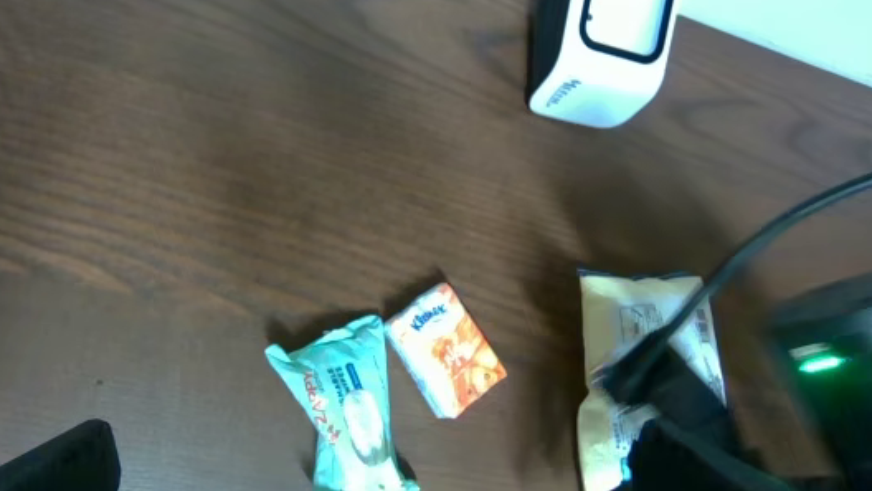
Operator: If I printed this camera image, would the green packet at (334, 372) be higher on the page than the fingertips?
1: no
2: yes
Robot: 2: yes
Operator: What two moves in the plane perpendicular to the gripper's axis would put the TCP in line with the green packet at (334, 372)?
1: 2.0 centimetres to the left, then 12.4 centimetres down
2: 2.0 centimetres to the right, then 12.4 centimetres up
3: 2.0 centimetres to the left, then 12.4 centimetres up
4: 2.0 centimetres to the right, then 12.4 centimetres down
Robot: 1: 2.0 centimetres to the left, then 12.4 centimetres down
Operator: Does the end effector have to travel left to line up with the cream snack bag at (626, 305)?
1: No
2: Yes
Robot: 1: No
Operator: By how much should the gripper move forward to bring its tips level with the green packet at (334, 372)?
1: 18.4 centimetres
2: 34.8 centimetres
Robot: 1: 18.4 centimetres
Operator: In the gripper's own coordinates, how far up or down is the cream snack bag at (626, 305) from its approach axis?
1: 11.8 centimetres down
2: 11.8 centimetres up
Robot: 1: 11.8 centimetres down
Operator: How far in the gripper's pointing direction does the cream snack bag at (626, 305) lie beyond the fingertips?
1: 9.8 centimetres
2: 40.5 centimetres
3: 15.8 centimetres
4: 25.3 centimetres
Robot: 4: 25.3 centimetres
